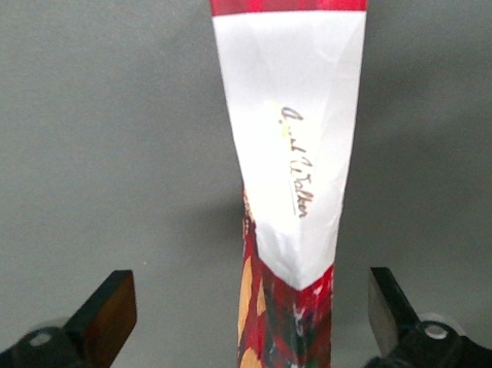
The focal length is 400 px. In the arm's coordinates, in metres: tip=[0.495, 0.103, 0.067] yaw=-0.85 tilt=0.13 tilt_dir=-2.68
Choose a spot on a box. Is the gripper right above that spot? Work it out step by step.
Box: pixel (290, 129)
Where the gripper would land: (248, 272)
Error right in the image ≈ 0.017 m
Error up in the image ≈ 0.073 m
Image right, in the arm's axes = (cos(yaw), sin(yaw)) = (cos(-0.85), sin(-0.85)) = (0.660, -0.751)
Image up, in the arm's axes = (-sin(yaw), cos(yaw)) = (0.751, 0.660)
Move = error right · image right + error up · image up = 0.017 · (0.660, -0.751) + 0.073 · (0.751, 0.660) = (0.066, 0.035) m
Target = tip + move = (0.495, 0.103) + (0.066, 0.035) = (0.561, 0.138) m
Length of the move = √(0.066² + 0.035²) = 0.075 m
Lined up (within 0.02 m)? 0.075 ≥ 0.02, so no
